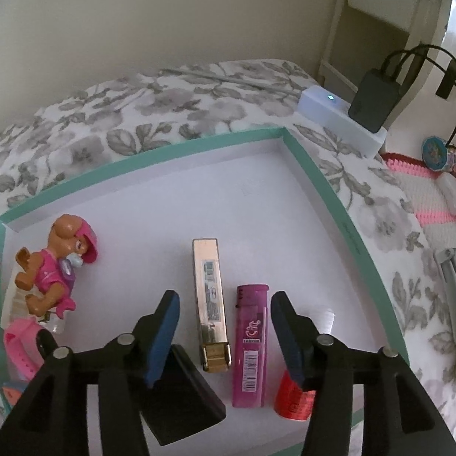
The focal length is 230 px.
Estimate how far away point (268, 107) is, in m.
0.250
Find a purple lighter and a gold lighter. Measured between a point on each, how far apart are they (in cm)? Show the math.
Purple lighter: at (250, 349), depth ≈ 12.4 cm
Gold lighter: at (209, 304), depth ≈ 12.6 cm
Difference in the image plane ≈ 3.7 cm
Depth difference = 12.6 − 12.4 = 0.2 cm
Total distance = √(difference in the image plane² + depth difference²) = √(3.7² + 0.2²) = 3.7 cm
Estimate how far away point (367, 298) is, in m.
0.141
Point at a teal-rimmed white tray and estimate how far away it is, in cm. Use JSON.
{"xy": [330, 193], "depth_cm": 15.9}
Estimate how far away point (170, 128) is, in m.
0.216
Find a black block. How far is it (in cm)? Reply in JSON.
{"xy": [178, 398], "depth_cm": 9.5}
